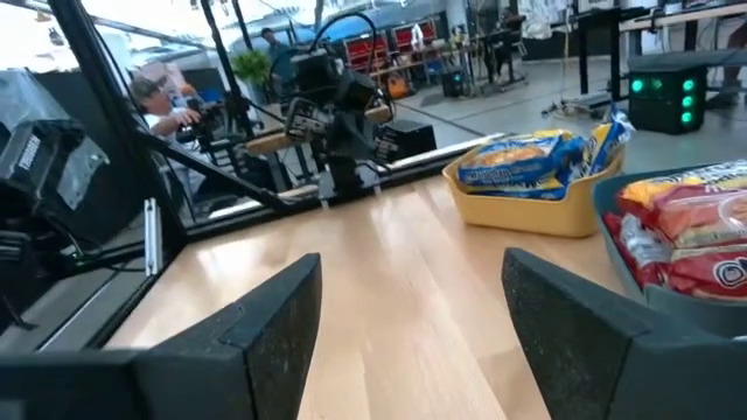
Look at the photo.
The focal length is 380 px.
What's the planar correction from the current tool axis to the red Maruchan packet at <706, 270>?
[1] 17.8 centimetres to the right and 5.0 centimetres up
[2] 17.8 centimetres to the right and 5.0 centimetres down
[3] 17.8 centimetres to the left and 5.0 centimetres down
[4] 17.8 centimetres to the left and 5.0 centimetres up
2
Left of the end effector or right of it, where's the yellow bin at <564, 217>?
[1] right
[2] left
1
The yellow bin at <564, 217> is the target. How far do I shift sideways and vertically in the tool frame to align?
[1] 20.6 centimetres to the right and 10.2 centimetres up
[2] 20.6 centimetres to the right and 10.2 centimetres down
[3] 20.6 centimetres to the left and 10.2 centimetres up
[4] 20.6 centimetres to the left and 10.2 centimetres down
2
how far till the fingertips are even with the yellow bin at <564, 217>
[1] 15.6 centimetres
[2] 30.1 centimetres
2
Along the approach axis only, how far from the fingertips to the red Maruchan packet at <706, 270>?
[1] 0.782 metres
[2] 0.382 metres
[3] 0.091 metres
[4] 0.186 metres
3
